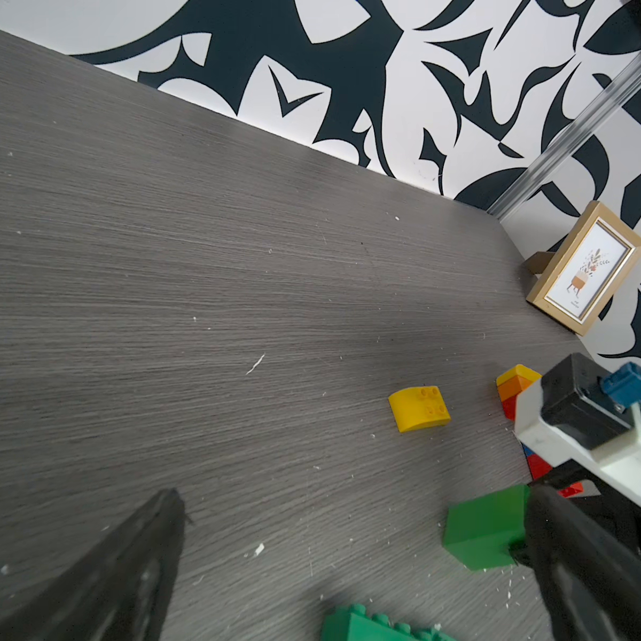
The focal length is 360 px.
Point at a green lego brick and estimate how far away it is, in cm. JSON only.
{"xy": [483, 522], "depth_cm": 26.2}
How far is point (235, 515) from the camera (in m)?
0.216
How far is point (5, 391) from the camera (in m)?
0.190
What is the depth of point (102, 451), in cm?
19.9
